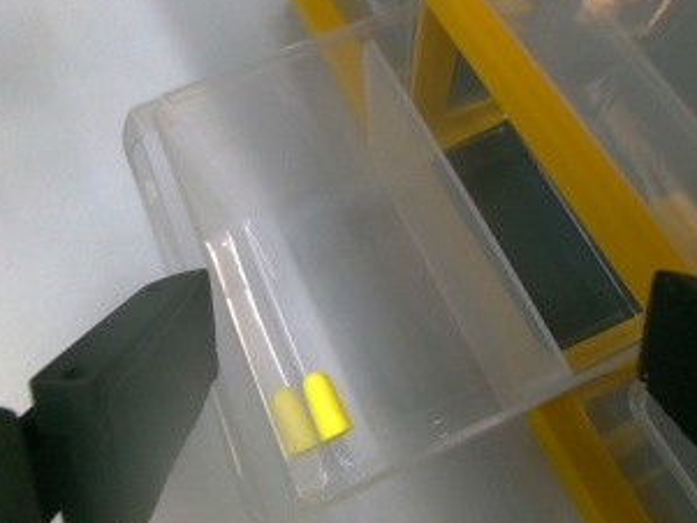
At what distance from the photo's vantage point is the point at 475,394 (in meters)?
0.209

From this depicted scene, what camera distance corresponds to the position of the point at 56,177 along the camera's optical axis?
256 millimetres

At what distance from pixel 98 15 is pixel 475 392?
0.948 feet

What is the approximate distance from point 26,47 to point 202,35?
0.314 feet

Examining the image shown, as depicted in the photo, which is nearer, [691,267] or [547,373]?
[691,267]

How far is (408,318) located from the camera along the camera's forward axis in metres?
0.222

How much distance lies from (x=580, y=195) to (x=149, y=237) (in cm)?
19.5

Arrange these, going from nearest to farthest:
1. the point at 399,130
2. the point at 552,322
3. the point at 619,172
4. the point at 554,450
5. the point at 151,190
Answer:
1. the point at 619,172
2. the point at 151,190
3. the point at 399,130
4. the point at 554,450
5. the point at 552,322

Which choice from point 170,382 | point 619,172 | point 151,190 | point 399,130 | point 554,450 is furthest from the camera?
point 554,450

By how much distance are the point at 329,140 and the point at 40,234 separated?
151 millimetres

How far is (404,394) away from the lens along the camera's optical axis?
0.210 m

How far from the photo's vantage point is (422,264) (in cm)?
23.0

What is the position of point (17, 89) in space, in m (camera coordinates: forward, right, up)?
(0.276, -0.175, 0.091)

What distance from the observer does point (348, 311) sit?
0.225m

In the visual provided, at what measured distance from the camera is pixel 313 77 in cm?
16.0

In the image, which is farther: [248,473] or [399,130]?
[399,130]

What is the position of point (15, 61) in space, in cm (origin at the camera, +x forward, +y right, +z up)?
(28.3, -18.0, 10.9)

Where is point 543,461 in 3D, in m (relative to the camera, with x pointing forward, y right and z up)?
(0.198, 0.079, -0.081)

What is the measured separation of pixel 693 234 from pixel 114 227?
0.764ft

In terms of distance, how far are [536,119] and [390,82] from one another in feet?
0.157

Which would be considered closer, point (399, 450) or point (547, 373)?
point (547, 373)

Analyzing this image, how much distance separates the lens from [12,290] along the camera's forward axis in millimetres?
236

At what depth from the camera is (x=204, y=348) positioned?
92 mm
